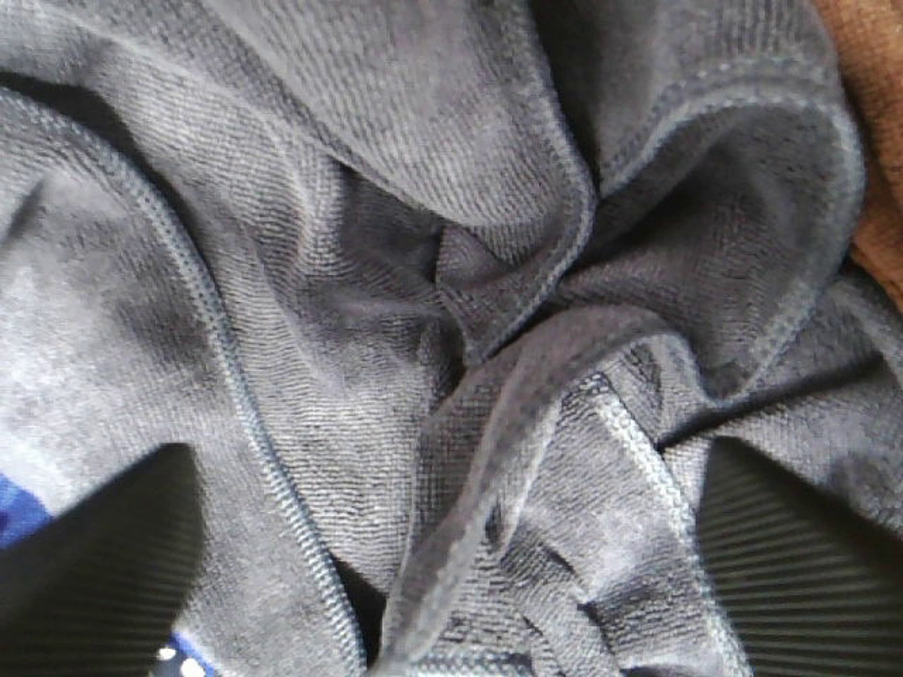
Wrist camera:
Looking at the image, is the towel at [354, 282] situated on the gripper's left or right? Left
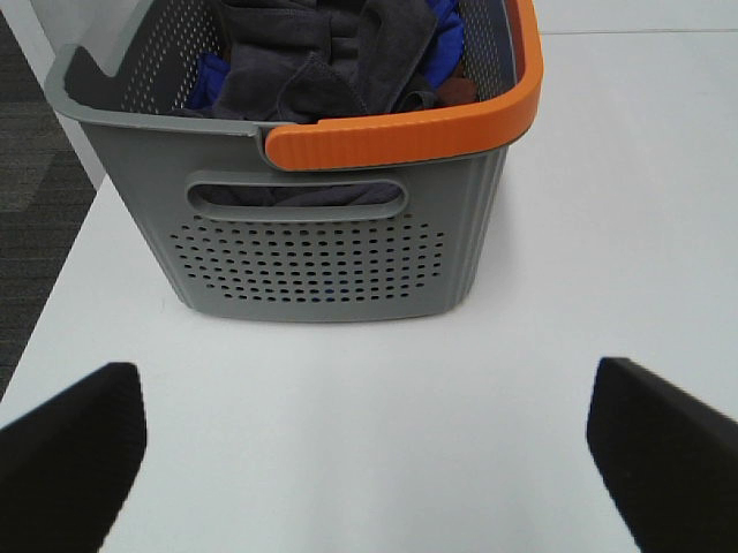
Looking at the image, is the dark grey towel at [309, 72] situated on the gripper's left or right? Left
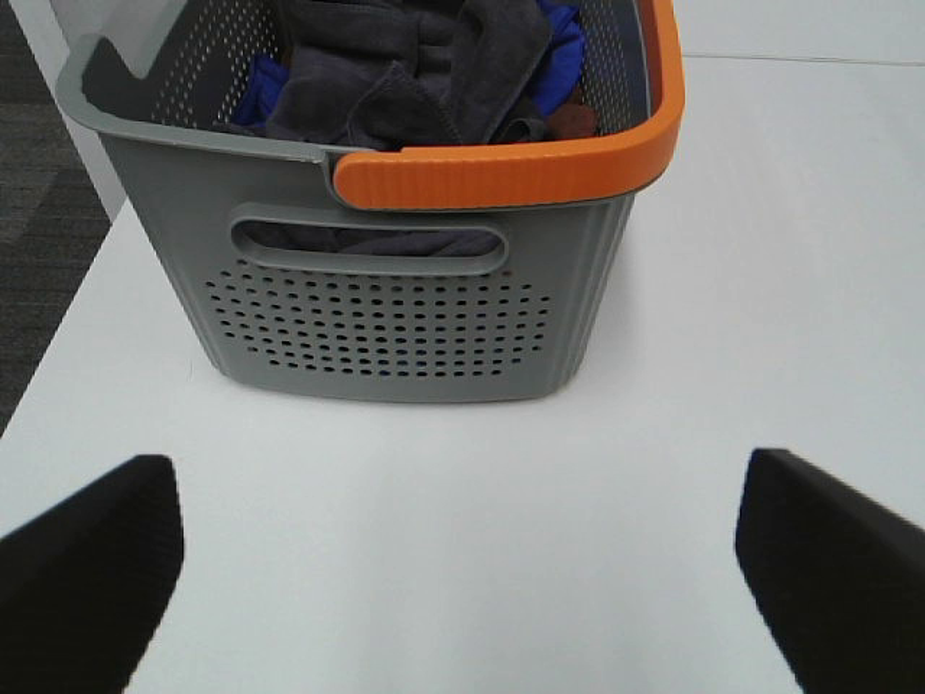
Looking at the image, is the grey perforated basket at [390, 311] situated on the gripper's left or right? Left
